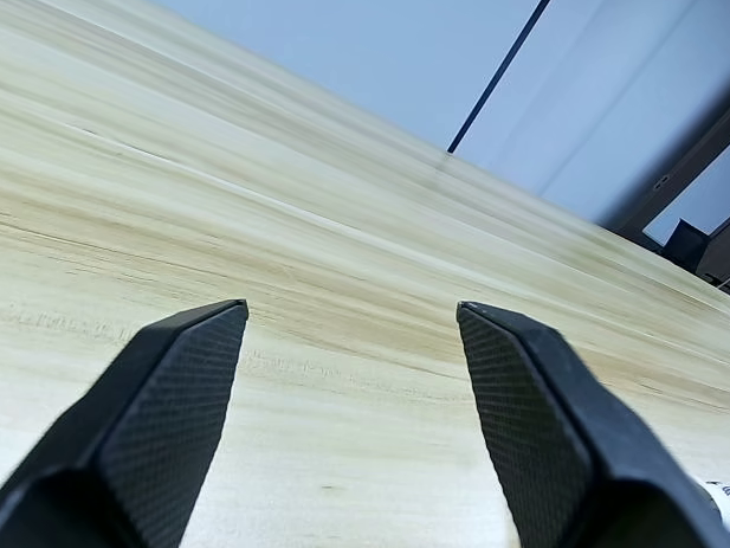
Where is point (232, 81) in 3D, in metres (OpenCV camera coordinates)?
(-0.176, -0.255, 0.488)

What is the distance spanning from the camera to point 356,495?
140 mm

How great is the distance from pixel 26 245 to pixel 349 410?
0.164 meters

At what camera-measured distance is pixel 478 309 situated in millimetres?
92

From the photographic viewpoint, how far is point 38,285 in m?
0.147

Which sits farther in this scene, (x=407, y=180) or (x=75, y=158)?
(x=407, y=180)

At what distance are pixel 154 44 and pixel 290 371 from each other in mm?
493

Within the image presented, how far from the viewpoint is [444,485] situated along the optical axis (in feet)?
0.530

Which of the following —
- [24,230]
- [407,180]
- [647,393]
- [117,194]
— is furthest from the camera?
[407,180]

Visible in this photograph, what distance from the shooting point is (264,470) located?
0.430 feet

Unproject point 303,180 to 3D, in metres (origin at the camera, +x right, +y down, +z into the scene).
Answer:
(-0.060, -0.090, 0.351)

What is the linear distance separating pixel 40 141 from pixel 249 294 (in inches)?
6.34

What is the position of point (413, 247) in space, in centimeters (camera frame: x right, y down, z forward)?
(4.7, -2.5, 35.0)

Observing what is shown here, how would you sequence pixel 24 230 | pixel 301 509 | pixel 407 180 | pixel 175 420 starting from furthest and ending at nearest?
pixel 407 180 > pixel 24 230 > pixel 301 509 > pixel 175 420

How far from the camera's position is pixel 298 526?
0.122 m

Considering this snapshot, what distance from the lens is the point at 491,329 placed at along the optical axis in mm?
81

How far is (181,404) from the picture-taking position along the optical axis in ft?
0.218

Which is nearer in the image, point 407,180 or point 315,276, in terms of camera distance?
point 315,276

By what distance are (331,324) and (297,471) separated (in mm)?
88

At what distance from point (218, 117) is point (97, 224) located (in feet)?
0.747

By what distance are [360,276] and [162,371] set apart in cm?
20.8

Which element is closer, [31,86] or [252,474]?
[252,474]

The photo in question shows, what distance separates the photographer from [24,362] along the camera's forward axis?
0.403 ft
